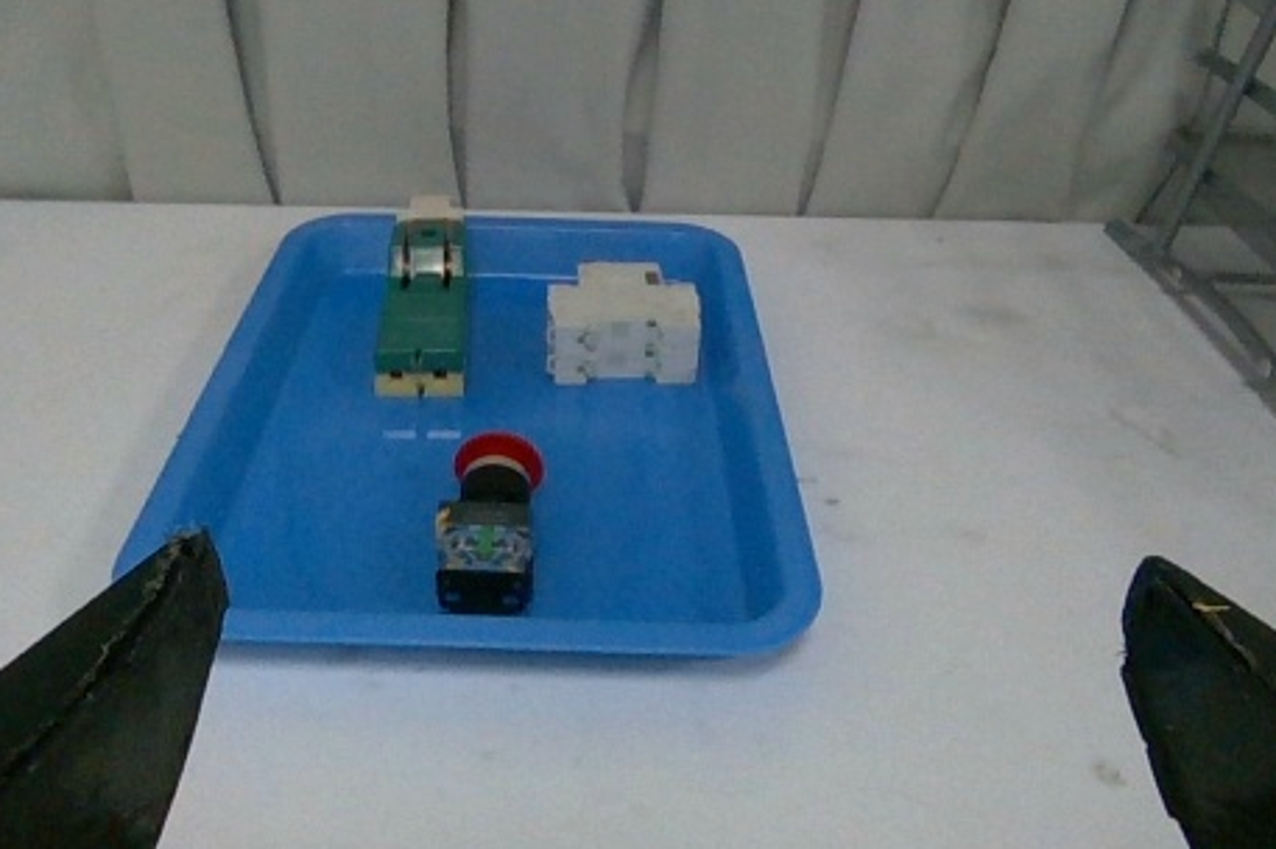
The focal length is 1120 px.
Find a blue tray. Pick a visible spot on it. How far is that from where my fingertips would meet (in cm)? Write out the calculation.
Where the fingertips would meet: pixel (652, 547), depth ≈ 10.2 cm
Blue tray: pixel (316, 478), depth ≈ 50.8 cm
Forward = object depth - fingertip depth = 50.8 - 10.2 = 40.6 cm
Right of the fingertips ≈ -11.7 cm
Down from the fingertips ≈ 5.4 cm
Straight-line distance = √(forward² + right² + down²) = √(40.6² + (-11.7)² + 5.4²) = 42.6 cm
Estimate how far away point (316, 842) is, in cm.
35.4
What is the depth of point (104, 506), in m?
0.488
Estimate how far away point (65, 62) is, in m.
0.667
